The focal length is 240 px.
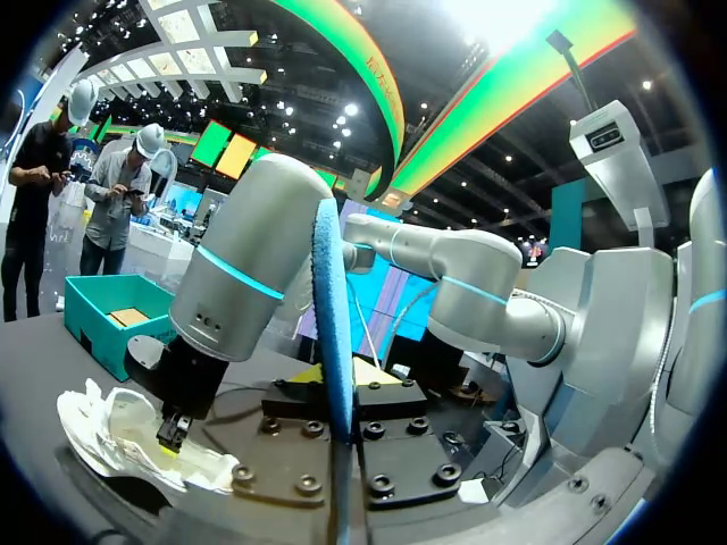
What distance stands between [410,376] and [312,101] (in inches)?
219.40

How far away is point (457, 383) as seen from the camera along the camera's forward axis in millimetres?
2872

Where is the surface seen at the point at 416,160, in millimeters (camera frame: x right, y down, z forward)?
(1204, -2202, 4296)

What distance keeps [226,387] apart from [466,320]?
2.044ft

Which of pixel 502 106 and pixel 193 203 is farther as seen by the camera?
pixel 193 203

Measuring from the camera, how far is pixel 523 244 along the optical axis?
6342mm

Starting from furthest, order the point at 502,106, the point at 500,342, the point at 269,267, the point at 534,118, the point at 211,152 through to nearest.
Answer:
the point at 211,152, the point at 534,118, the point at 502,106, the point at 500,342, the point at 269,267

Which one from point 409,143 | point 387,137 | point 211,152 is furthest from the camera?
point 211,152

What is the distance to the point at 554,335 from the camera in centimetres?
31.8

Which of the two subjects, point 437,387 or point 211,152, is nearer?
point 437,387

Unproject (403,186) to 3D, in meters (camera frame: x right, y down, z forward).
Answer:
(1.159, -2.042, 5.440)

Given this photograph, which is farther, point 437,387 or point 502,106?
point 437,387

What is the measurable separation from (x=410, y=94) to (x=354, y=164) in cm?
308.0

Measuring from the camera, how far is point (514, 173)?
4277mm

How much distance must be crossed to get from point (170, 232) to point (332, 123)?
14.671 ft

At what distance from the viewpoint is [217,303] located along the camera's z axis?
165 mm

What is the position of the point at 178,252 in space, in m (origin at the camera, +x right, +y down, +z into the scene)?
(-3.762, -0.411, 4.113)

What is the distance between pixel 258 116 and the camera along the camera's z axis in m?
5.050

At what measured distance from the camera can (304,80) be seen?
3718 mm

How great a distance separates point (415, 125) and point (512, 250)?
5.087m

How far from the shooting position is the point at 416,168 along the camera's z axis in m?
4.544

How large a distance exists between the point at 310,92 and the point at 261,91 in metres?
1.361

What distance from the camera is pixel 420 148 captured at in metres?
3.869
